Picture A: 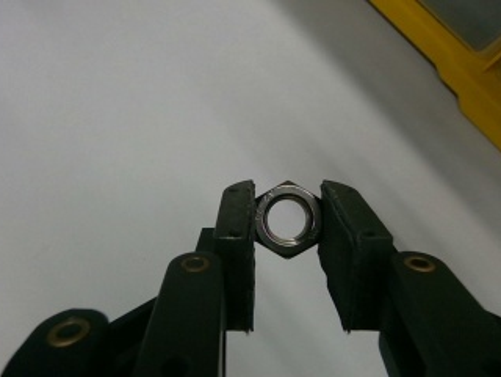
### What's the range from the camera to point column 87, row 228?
approximately 19.0 cm

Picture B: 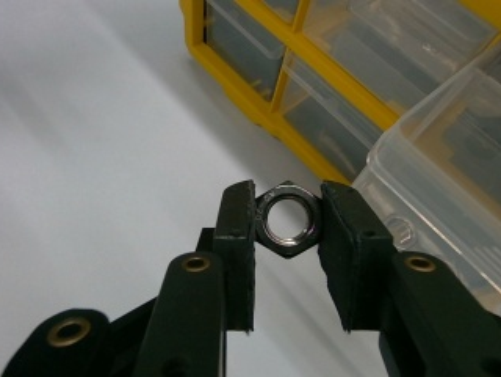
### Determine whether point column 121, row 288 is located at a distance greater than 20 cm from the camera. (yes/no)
yes

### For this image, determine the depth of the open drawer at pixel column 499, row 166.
approximately 20.0 cm

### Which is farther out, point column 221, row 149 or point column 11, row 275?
point column 221, row 149

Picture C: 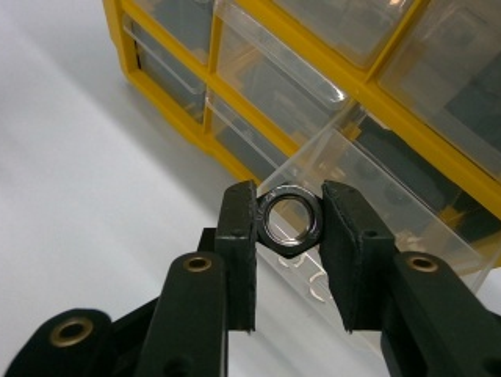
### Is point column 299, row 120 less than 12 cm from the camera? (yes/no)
no

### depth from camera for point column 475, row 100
approximately 16.5 cm

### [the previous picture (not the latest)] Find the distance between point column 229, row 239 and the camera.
approximately 7.3 cm

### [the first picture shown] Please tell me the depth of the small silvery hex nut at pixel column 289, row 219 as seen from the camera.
approximately 19.6 cm

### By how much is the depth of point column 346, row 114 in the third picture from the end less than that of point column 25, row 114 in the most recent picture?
17.2 cm

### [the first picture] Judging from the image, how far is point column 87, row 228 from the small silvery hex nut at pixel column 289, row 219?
approximately 11.3 cm

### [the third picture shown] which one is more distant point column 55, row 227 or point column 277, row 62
point column 55, row 227

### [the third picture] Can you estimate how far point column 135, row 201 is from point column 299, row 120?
approximately 20.3 cm

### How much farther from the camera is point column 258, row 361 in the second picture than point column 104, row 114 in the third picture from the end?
5.4 cm

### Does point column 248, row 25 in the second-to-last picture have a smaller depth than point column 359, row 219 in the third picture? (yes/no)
no

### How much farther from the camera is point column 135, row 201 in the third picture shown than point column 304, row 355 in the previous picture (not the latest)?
9.7 cm

